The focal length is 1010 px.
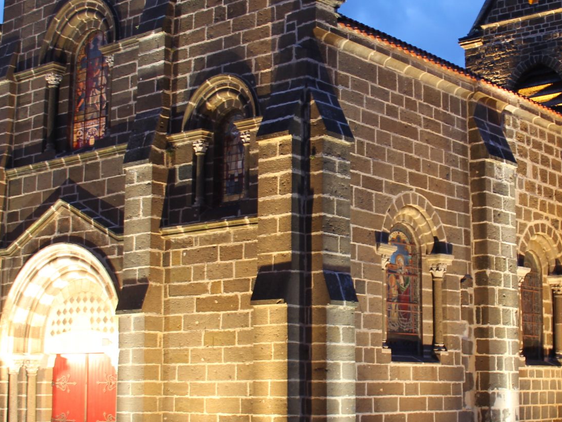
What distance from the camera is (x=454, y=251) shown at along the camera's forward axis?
53.3 feet

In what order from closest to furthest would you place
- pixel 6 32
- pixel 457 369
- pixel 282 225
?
pixel 282 225 → pixel 457 369 → pixel 6 32

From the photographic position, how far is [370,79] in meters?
15.1

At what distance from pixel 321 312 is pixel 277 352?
773mm

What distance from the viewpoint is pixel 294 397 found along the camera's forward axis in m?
13.1

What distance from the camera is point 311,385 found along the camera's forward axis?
43.6ft

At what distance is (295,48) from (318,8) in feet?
2.11

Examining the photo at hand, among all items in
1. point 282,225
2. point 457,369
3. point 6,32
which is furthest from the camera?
point 6,32

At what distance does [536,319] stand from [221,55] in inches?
321

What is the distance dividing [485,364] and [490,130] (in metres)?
4.06

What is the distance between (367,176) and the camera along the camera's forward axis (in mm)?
14709

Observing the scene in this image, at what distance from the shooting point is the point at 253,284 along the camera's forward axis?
1376 cm

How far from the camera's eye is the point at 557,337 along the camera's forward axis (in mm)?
19118

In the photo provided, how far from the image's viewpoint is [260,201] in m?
13.8

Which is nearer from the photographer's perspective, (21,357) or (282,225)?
(282,225)

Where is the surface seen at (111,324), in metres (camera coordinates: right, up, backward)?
(-2.79, -1.87, -17.04)

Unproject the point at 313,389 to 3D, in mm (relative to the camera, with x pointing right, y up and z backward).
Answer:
(436, -2336, -13270)

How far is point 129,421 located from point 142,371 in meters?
0.74

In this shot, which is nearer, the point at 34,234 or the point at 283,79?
the point at 283,79

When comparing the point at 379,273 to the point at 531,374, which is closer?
the point at 379,273

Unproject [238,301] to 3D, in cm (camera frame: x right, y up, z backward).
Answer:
(-58, -126, -1421)

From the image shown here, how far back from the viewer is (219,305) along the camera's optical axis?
1446 centimetres

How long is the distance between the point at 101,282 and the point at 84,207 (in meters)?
1.26
